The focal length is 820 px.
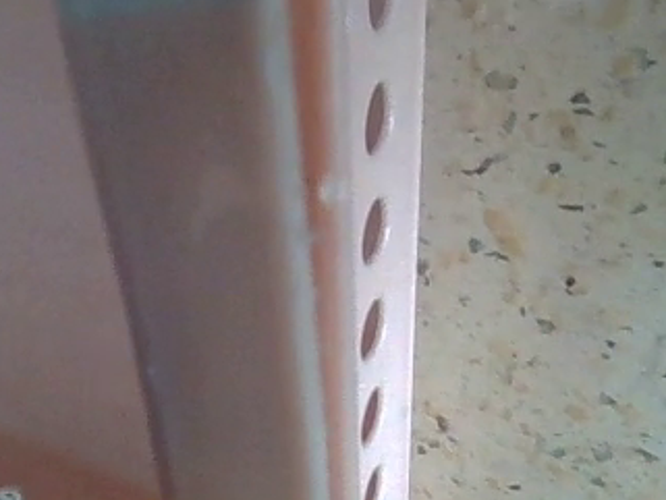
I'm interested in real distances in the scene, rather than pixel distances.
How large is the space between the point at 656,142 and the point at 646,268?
18mm

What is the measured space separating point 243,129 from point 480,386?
100 millimetres

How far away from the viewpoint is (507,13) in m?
0.11

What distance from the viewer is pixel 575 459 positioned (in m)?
0.13

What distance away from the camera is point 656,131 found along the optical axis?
4.16 inches

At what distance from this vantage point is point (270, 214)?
4.6cm

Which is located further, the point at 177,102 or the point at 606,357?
the point at 606,357

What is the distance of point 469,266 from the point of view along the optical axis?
0.12 m

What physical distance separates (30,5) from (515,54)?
8.2 cm

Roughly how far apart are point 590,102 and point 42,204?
10.1 cm

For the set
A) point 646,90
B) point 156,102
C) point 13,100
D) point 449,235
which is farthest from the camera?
point 13,100

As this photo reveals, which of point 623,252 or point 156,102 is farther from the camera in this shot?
point 623,252

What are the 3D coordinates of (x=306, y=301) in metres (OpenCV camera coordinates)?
(-0.002, 0.003, 0.049)

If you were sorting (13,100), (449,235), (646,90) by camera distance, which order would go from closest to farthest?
1. (646,90)
2. (449,235)
3. (13,100)

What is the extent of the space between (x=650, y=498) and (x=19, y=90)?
0.13 meters

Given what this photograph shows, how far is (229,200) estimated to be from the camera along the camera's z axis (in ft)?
0.15

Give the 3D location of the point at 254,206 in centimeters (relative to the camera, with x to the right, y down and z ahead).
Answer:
(-0.5, -0.2, 4.6)

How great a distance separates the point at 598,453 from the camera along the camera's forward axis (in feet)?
0.43

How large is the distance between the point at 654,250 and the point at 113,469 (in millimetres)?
122

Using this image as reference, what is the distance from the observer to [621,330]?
120 mm

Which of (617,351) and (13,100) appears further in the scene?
(13,100)

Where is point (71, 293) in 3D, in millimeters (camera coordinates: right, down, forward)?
(-53, 9, 160)

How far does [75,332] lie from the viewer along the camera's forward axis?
0.17 m
